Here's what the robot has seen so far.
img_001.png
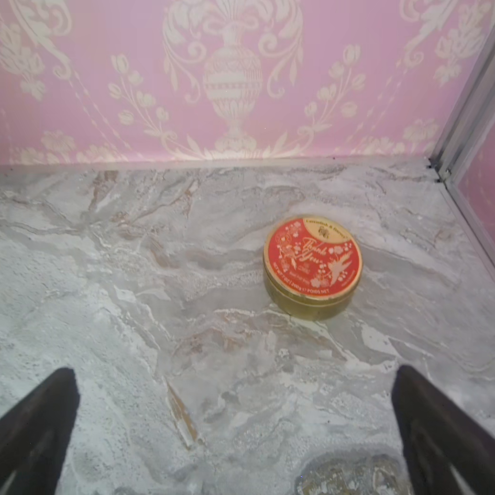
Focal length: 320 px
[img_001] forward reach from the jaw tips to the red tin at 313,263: 19.8cm
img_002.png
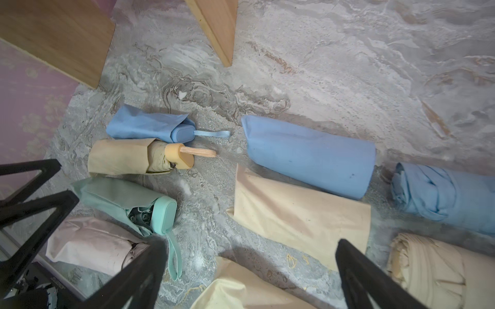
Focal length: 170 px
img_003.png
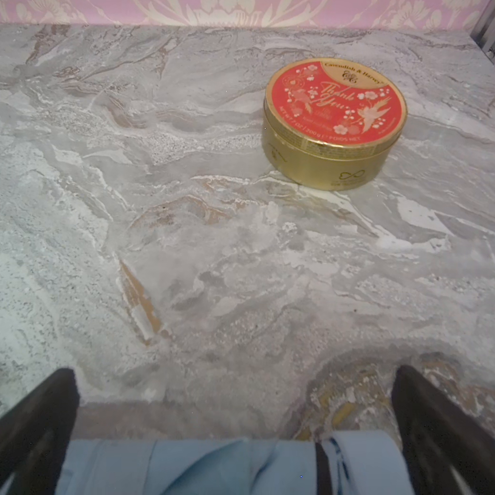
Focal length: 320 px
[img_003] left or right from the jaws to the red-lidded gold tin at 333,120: right
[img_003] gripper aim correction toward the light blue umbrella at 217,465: left by 0.4cm; down by 3.1cm
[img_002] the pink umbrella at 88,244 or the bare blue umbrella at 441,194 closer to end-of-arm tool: the bare blue umbrella
